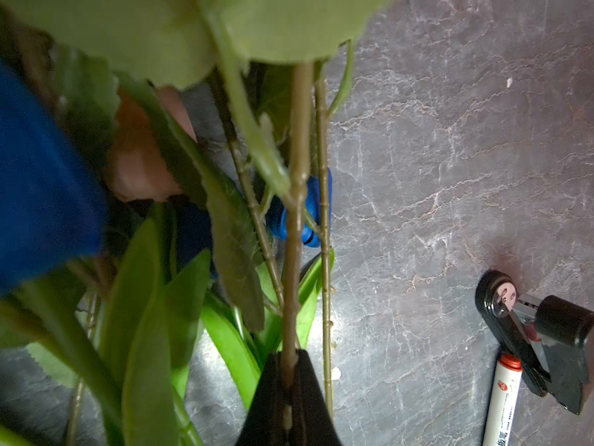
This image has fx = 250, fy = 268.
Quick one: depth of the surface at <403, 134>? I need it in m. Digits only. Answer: 0.168
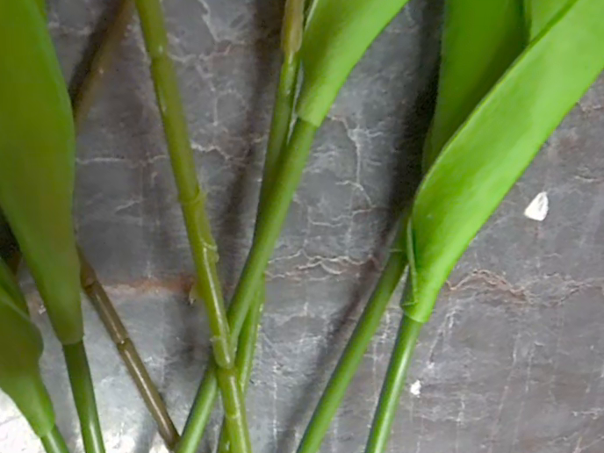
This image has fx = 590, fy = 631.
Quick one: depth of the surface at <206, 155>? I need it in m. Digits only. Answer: 0.150
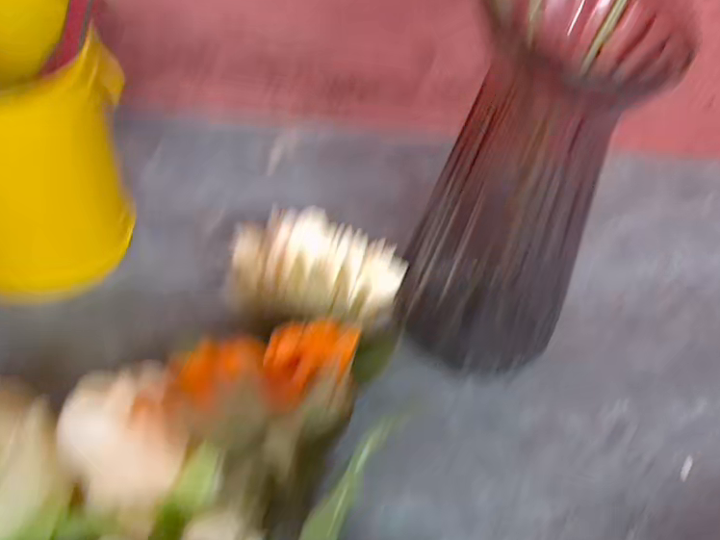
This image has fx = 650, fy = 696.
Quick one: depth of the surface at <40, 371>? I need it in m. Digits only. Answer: 0.383
